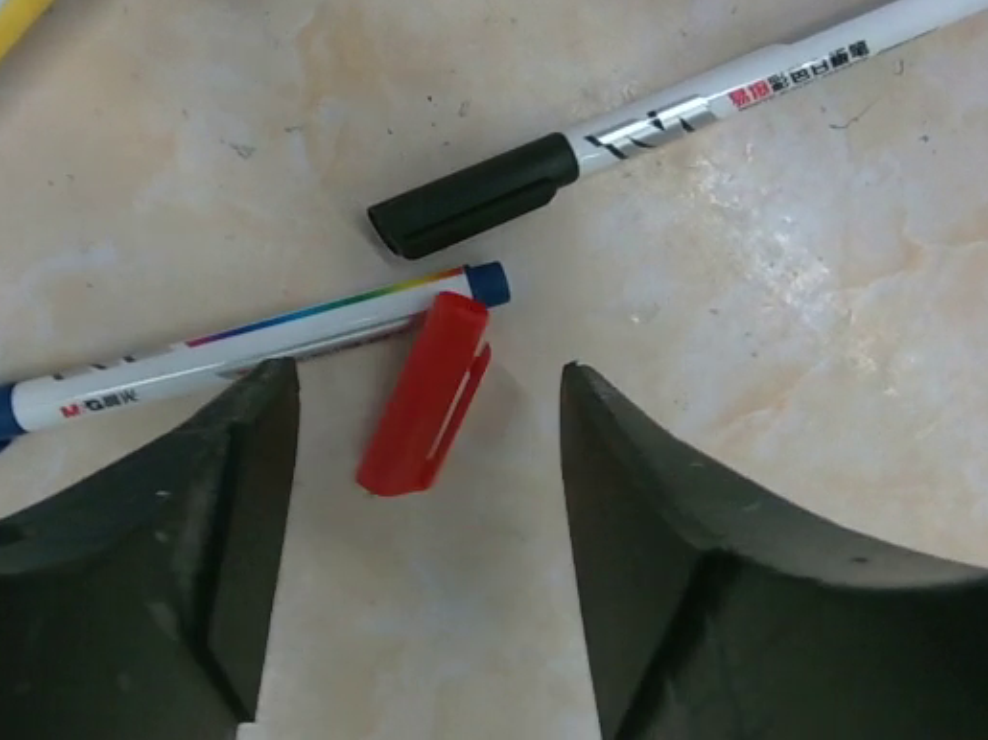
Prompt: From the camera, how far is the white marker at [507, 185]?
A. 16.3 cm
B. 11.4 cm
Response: A.

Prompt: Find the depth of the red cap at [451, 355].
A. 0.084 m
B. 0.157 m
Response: B.

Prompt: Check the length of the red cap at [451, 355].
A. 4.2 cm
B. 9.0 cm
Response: A.

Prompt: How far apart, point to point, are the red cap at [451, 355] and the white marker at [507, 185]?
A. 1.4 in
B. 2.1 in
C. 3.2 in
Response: A.

